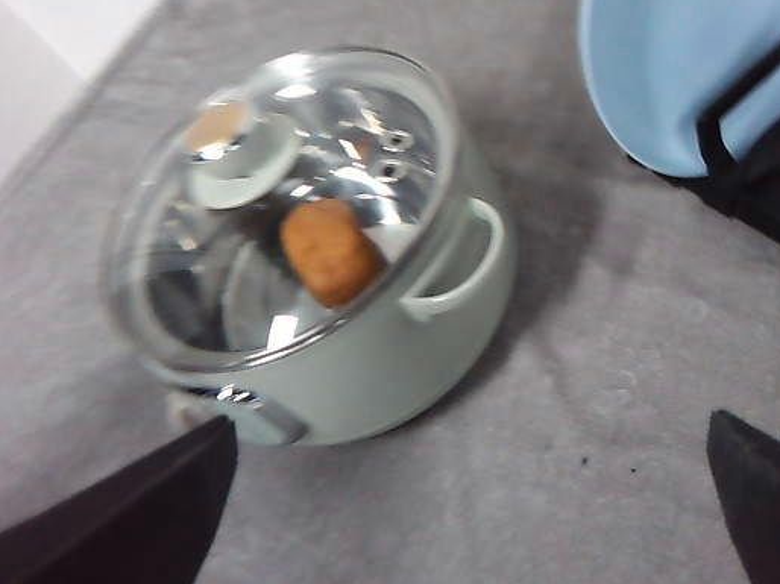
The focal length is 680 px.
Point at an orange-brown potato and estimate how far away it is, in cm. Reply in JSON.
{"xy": [336, 261], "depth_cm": 42.7}
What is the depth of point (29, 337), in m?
0.643
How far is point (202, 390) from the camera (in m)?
0.377
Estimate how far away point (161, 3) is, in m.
0.933
